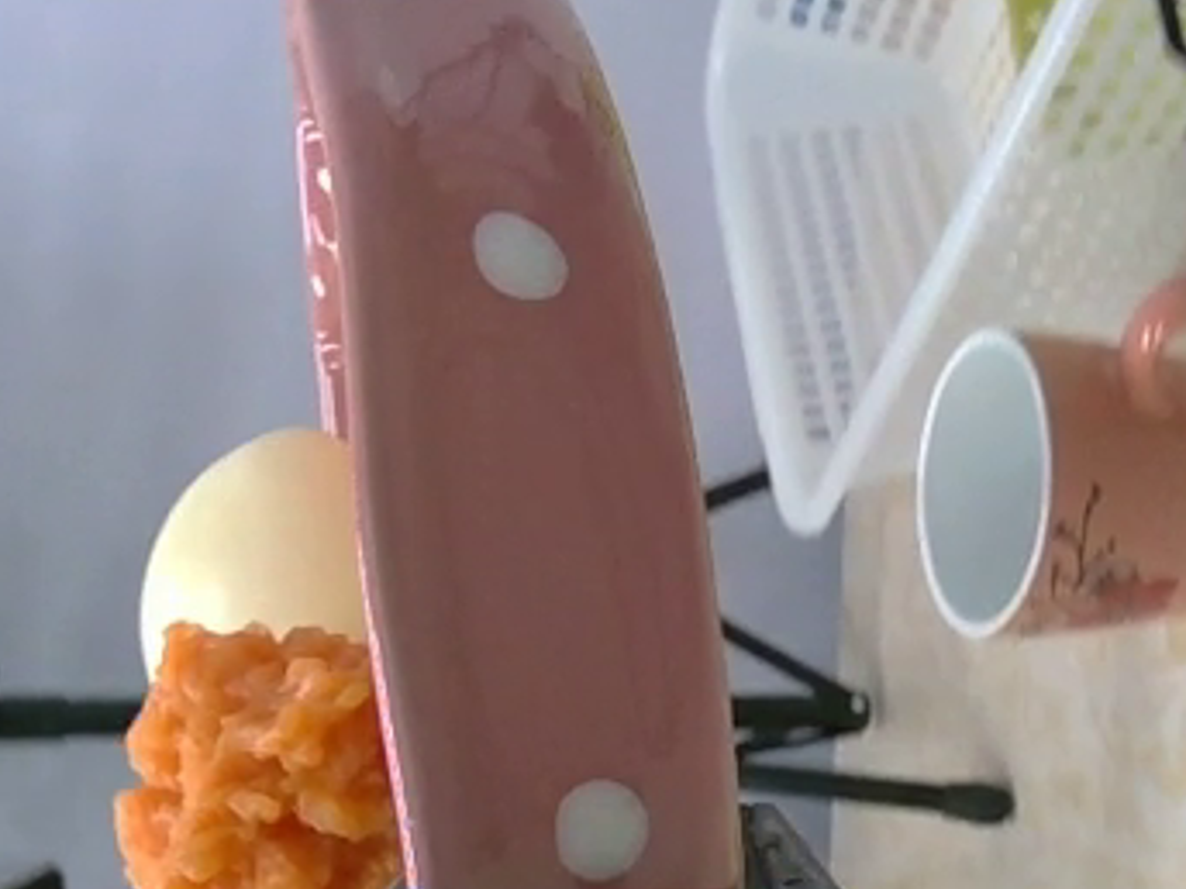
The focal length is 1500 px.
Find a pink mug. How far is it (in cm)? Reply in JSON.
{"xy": [1146, 491], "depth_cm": 36.7}
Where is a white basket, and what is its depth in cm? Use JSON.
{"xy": [894, 232], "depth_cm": 60.9}
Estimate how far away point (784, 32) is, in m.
0.64
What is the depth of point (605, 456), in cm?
10.4
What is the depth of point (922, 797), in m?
0.61
